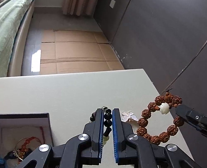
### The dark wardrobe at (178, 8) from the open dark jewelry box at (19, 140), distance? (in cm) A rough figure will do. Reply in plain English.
The dark wardrobe at (178, 8) and the open dark jewelry box at (19, 140) are 85 centimeters apart.

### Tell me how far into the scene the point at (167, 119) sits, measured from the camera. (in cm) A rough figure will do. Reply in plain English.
The point at (167, 119) has a depth from the camera of 29 centimeters.

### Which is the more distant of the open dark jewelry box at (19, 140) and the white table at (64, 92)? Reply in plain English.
As for the open dark jewelry box at (19, 140) and the white table at (64, 92), the farther away is the white table.

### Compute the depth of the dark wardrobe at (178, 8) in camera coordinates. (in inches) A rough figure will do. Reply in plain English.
The dark wardrobe at (178, 8) appears at a camera distance of 21 inches.

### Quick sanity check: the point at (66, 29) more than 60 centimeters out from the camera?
yes

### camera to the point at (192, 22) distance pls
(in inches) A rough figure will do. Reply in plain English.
The distance between the lens and the point at (192, 22) is 19 inches.

